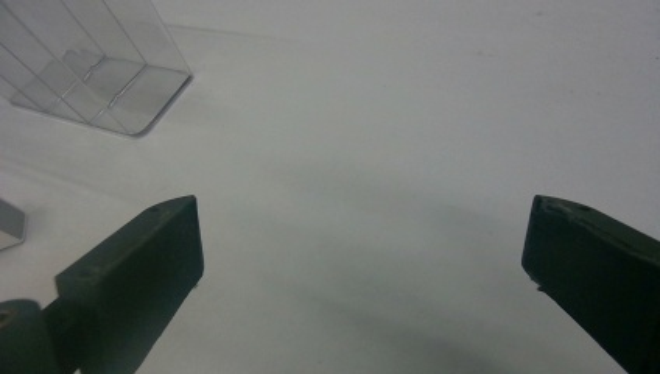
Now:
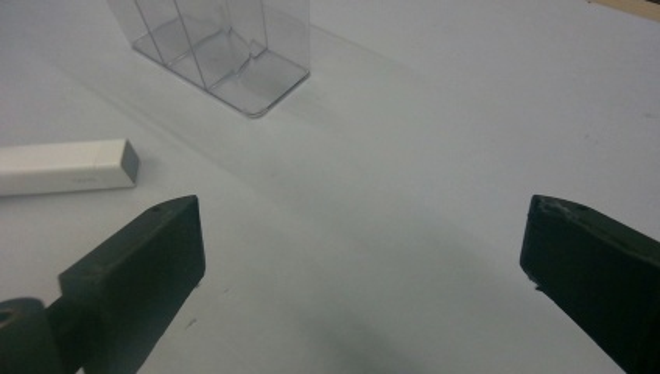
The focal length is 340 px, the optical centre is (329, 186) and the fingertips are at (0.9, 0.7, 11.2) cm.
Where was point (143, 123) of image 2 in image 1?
[27, 175]
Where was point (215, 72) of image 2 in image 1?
[97, 103]
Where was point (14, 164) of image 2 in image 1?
out of view
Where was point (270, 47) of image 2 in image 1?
[149, 62]
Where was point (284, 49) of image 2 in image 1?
[161, 59]
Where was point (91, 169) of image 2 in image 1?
out of view
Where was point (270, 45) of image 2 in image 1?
[148, 61]
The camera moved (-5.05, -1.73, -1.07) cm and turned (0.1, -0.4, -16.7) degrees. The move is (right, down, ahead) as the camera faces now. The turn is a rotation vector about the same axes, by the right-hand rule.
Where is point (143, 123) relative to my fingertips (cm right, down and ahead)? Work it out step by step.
In image 1: (27, 175)
Lens distortion: small
With the camera's turn undone = (27, 175) rotated by (-0.1, 0.4, 16.7) degrees = (47, 90)
Disparity in x = 47 - 143 = -96 px
Pixels from centre = 47 - 329 = -282 px
Depth = (focal length · move right - pixels from centre · move ahead) / disparity = (340 · (-5.05) - (-282) · (-1.07)) / (-96) = (-1717 - 301.74) / (-96) = -2018.74 / (-96) = 21.0 cm
Right of the camera = (x - centre x) · depth / focal length = (143 - 329) · 21.0 / 340 = -11.5 cm
Down from the camera = (y - centre y) · depth / focal length = (123 - 186) · 21.0 / 340 = -3.9 cm
From the fingertips = (right, down, depth) - fingertips = (-11.5, -3.9, 21.0) - (0.9, 0.7, 11.2) = (-12.4, -4.6, 9.8) cm
Between the fingers? no
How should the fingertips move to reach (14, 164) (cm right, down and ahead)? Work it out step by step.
In image 1: out of view, so can't triangulate
Depth ≈ 16.1 cm
Right of the camera ≈ -15.1 cm
Down from the camera ≈ -1.1 cm
From the fingertips = (right, down, depth) - fingertips = (-15.1, -1.1, 16.1) - (0.9, 0.7, 11.2) = (-16.0, -1.8, 4.9) cm
Between the fingers? no
